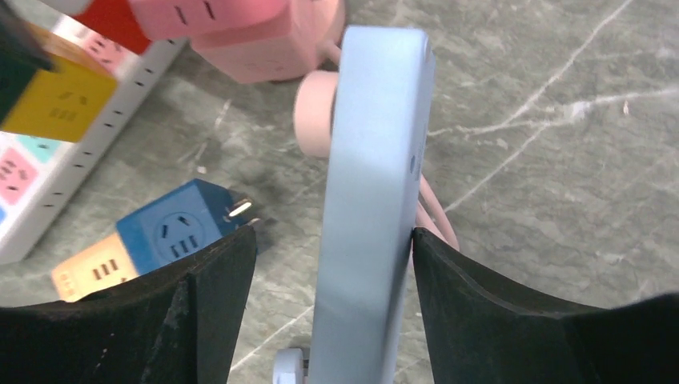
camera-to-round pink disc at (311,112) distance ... 12.6 cm.
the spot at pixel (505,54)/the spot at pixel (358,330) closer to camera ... The spot at pixel (358,330).
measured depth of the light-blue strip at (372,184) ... 11.6 cm.
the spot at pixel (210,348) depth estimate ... 10.3 cm.
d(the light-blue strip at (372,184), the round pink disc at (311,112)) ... 3.6 cm.
